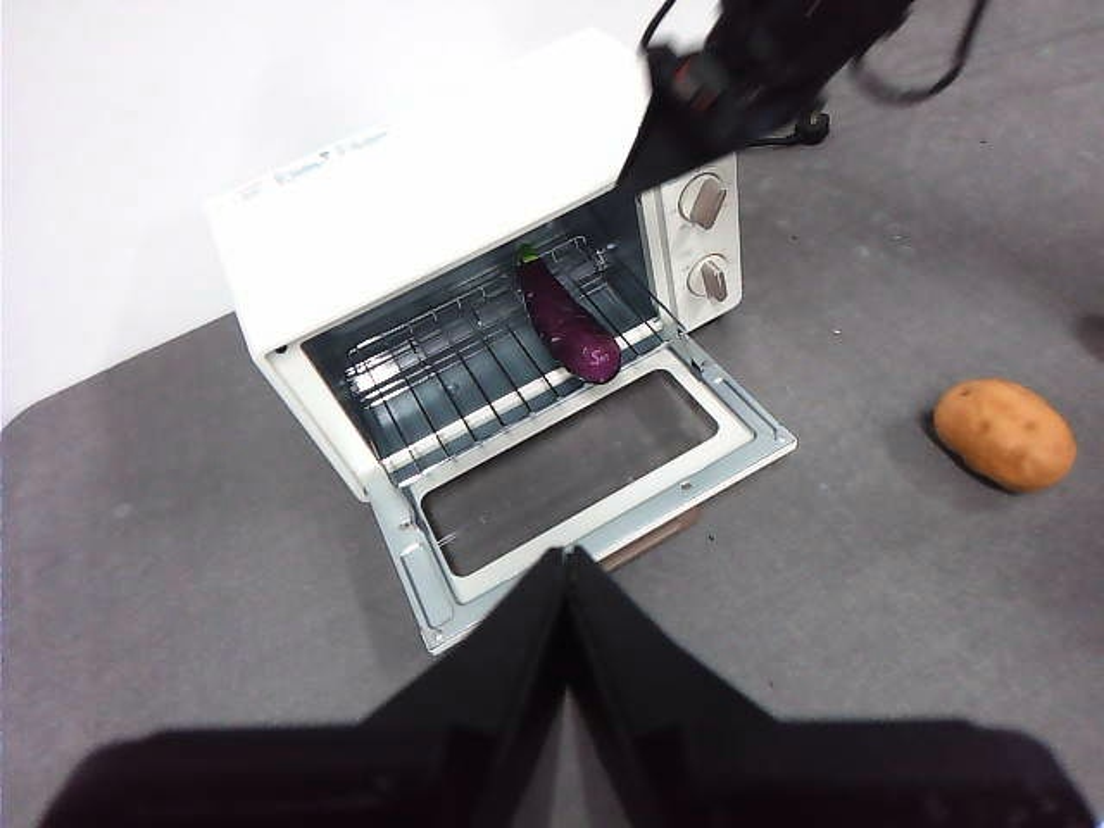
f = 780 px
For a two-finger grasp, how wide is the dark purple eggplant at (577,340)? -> around 3.7 centimeters
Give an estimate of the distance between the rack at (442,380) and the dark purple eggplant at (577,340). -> around 16.7 centimeters
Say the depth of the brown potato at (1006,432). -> around 51.3 centimeters
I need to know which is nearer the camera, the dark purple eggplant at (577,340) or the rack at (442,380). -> the dark purple eggplant
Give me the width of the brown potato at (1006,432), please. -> around 6.3 centimeters
